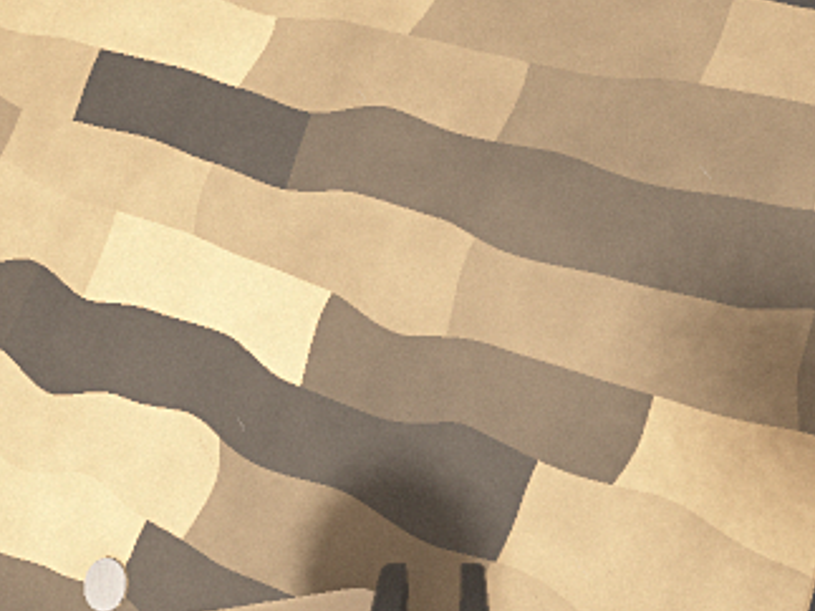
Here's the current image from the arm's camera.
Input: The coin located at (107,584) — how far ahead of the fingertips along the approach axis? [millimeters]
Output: 153 millimeters.
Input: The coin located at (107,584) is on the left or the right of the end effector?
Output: Left.
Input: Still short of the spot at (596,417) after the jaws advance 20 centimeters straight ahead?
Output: No.
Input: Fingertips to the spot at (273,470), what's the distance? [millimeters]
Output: 238 millimeters.
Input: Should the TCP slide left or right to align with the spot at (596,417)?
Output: Right.
